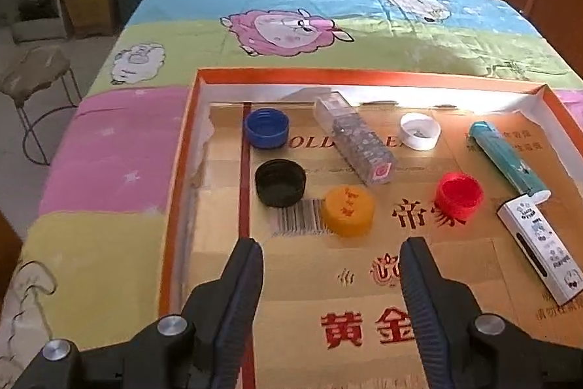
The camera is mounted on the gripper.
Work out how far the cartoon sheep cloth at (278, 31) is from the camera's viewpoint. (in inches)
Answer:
15.7in.
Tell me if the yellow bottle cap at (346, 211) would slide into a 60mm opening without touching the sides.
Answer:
Yes.
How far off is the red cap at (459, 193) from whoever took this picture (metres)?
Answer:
0.249m.
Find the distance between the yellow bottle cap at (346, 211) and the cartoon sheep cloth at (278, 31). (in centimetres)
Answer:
24.4cm.
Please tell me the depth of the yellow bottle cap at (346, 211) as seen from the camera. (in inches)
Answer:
8.6in.
